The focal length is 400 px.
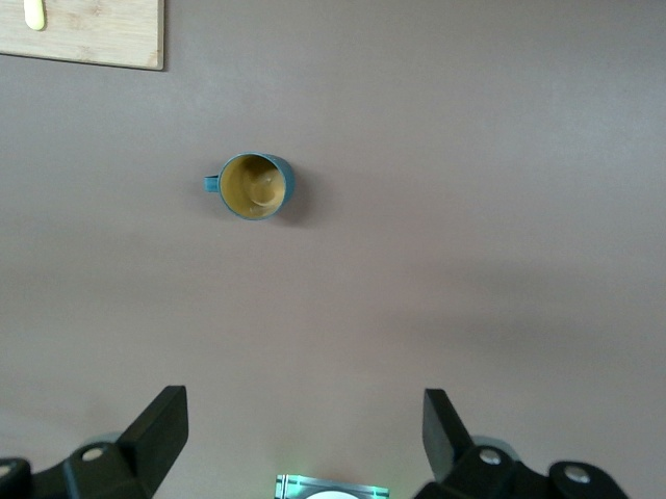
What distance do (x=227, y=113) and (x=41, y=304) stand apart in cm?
42.9

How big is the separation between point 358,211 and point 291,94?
0.604 feet

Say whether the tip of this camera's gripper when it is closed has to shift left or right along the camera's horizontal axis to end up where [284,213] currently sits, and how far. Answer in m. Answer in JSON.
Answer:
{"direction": "left", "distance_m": 0.063}

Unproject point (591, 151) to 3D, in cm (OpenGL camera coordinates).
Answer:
(34.6, 13.5, -54.0)

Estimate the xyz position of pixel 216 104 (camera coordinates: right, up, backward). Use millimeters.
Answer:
(-163, 202, -552)

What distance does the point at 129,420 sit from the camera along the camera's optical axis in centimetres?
67.8

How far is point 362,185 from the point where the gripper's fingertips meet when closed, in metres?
0.434

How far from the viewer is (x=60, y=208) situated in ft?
1.959

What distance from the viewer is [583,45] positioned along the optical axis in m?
0.511

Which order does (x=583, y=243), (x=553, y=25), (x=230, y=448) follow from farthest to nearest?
(x=230, y=448)
(x=583, y=243)
(x=553, y=25)

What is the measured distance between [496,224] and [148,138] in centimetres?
50.9

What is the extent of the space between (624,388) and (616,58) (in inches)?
18.88

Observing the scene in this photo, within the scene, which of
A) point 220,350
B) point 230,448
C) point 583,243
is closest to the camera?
point 583,243

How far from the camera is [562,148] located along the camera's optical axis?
541 millimetres

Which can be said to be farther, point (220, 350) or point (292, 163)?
point (220, 350)

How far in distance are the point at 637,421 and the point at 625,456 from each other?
0.065m

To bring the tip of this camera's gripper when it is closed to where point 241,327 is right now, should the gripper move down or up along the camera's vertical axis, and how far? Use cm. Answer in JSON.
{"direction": "down", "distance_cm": 6.0}

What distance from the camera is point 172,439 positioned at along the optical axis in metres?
0.137

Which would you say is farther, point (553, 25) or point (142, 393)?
point (142, 393)

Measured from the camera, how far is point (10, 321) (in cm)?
64.6

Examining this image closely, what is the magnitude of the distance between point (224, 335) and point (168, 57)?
0.408m

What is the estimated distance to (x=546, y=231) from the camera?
56.8cm

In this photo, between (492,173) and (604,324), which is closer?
(492,173)

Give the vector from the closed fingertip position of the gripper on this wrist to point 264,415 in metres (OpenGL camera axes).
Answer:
(-0.106, -0.211, -0.497)

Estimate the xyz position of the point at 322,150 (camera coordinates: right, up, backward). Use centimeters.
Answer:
(-1.9, 14.0, -55.9)

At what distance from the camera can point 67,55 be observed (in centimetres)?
53.6

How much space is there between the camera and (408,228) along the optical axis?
0.578 meters
